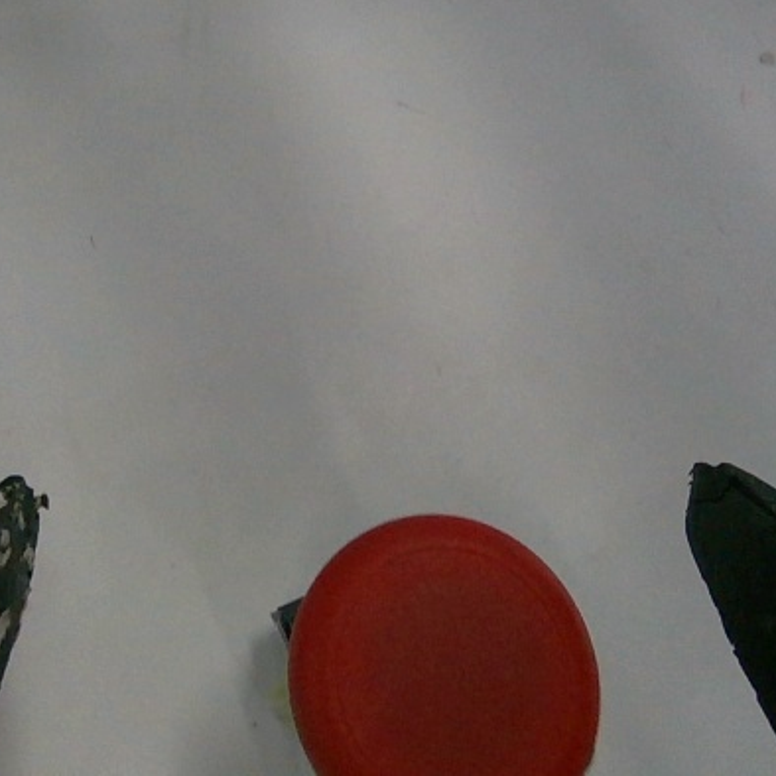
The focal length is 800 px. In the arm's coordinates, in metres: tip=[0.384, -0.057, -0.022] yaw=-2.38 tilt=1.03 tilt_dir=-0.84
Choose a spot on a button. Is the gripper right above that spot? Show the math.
Button: pixel (442, 650)
Where the gripper would land: (370, 506)
Gap right in the picture ≈ 0.007 m
Gap up in the picture ≈ -0.018 m
Picture right, in the arm's axes = (cos(yaw), sin(yaw)) = (cos(-2.38), sin(-2.38)) = (-0.724, -0.690)
Picture up, in the arm's axes = (-sin(yaw), cos(yaw)) = (0.690, -0.724)
Move = gap right × picture right + gap up × picture up = 0.007 × (-0.724, -0.690) + (-0.018) × (0.690, -0.724) = (-0.017, 0.008) m
Goal = tip + move = (0.384, -0.057) + (-0.017, 0.008) = (0.367, -0.049) m
Length of the move = √((-0.017)² + 0.008²) = 0.019 m
Lined up (within 0.02 m)? 0.019 < 0.02, so yes
